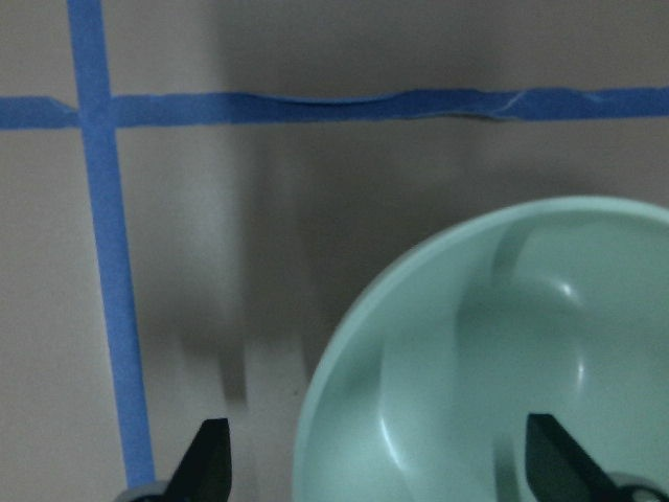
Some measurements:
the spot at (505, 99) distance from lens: 162 mm
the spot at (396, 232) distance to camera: 167 mm
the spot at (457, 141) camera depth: 163 mm
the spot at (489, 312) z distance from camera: 167 mm
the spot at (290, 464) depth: 179 mm
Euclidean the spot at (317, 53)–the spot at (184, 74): 42 mm
